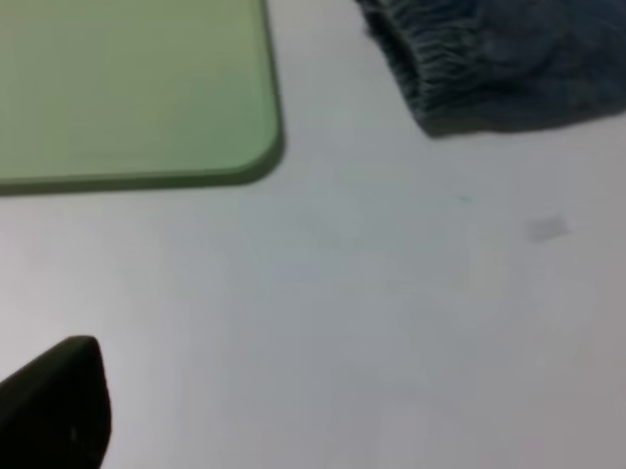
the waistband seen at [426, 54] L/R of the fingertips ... right
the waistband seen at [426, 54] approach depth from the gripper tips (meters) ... 0.291
